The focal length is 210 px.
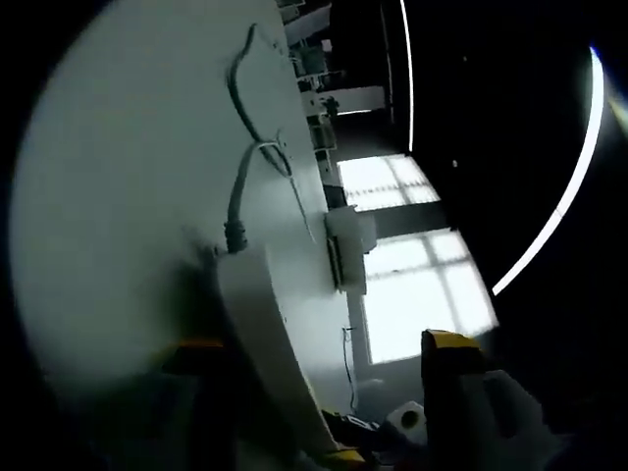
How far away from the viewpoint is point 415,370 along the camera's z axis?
187.5 cm

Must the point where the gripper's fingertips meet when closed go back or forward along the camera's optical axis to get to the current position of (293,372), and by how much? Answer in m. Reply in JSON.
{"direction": "back", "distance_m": 0.037}

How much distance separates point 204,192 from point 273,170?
0.602 feet

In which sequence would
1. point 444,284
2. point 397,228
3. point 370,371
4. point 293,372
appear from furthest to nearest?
point 397,228 → point 444,284 → point 370,371 → point 293,372

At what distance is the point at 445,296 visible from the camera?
235.4cm

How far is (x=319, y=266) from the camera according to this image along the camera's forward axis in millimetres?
586

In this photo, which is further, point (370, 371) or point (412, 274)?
point (412, 274)

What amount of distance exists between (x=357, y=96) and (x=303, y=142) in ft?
17.043

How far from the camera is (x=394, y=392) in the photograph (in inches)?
69.12

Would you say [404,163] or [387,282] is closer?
[387,282]

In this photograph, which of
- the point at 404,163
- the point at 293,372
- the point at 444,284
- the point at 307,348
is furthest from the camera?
the point at 404,163

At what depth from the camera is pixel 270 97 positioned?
0.295m

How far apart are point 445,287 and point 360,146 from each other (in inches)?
154.91

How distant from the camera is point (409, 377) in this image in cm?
183.8

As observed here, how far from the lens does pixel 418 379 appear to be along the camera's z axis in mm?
1800

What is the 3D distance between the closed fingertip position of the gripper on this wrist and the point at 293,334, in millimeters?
152

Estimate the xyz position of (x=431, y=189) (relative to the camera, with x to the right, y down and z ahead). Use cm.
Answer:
(204.6, -91.2, 360.1)

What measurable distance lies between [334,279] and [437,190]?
11.232 feet

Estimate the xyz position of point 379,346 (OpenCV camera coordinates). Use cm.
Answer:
(62.7, 131.7, 215.5)

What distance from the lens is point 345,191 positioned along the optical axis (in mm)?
3901

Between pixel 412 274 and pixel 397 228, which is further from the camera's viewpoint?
pixel 397 228

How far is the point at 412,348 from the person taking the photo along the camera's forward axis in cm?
205.1

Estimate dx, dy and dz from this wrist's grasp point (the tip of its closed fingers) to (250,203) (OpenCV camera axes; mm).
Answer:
(-72, -83, 68)

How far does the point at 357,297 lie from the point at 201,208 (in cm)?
258.1

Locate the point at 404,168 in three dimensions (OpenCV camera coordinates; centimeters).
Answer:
(170.9, -149.3, 412.0)

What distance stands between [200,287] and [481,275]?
323.9 cm

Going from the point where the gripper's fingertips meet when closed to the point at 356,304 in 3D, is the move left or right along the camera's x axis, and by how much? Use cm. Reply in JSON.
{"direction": "right", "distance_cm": 37.7}
